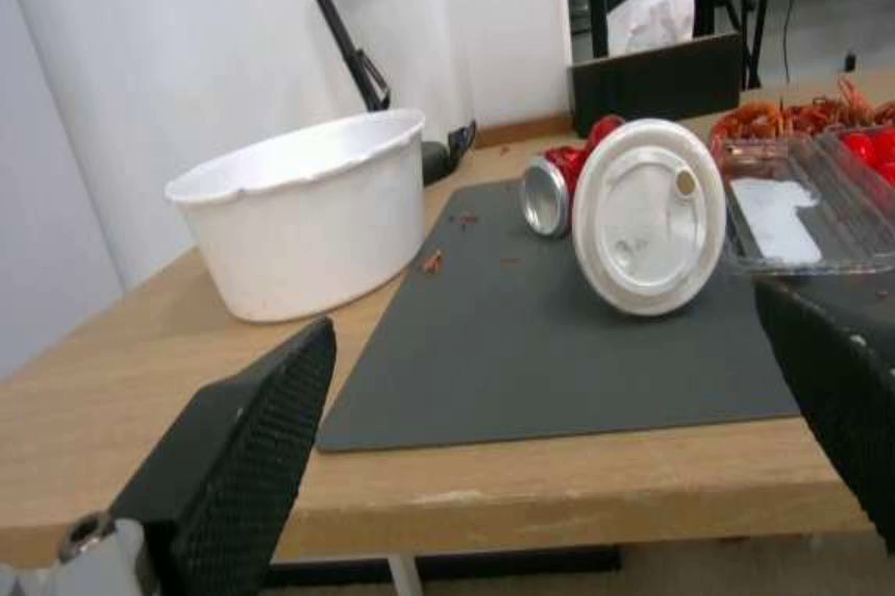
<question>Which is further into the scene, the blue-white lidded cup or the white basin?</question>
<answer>white basin</answer>
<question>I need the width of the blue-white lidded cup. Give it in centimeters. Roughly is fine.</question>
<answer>9</answer>
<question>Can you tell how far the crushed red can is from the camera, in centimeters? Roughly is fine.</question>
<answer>42</answer>
